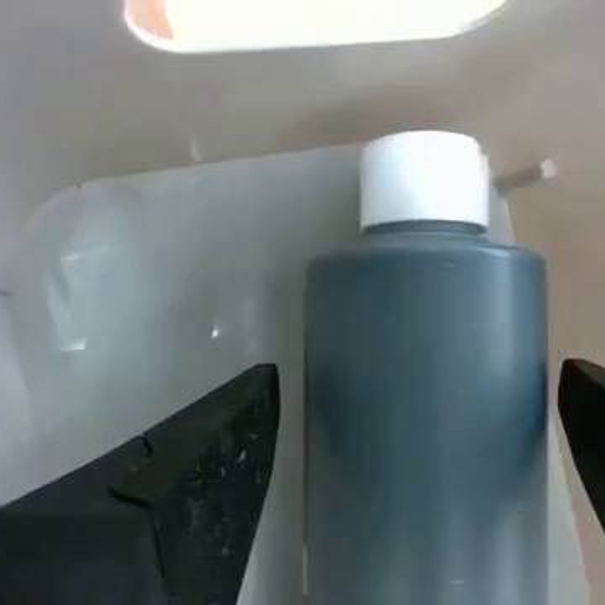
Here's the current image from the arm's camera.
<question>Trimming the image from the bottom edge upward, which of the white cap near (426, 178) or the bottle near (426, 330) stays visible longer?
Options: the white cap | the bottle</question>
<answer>the white cap</answer>
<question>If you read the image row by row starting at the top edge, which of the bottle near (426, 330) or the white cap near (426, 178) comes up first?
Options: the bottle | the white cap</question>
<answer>the white cap</answer>
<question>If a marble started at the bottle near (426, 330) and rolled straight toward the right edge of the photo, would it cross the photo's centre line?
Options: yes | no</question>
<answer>no</answer>
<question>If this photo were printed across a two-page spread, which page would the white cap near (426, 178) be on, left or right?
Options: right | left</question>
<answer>right</answer>
